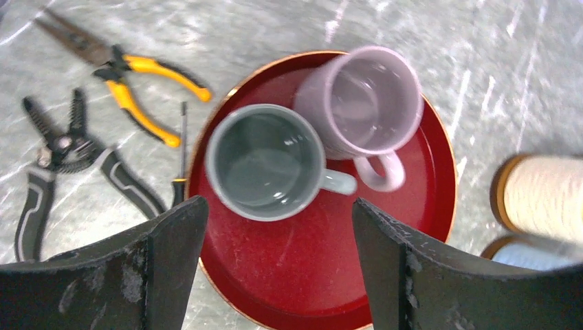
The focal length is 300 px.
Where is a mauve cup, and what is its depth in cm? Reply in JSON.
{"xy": [359, 99], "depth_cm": 32.8}
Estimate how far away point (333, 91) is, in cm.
32.2
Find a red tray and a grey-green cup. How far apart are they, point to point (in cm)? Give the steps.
Red tray: pixel (282, 266), depth ~ 32.5 cm
Grey-green cup: pixel (268, 174), depth ~ 30.9 cm
Difference in the image plane ~ 10.2 cm
Depth difference = 32.5 - 30.9 = 1.6 cm
Distance = sqrt(difference in the image plane**2 + depth difference**2) = sqrt(10.2**2 + 1.6**2) = 10.3 cm
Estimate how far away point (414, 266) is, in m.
0.07
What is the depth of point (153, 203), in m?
0.28
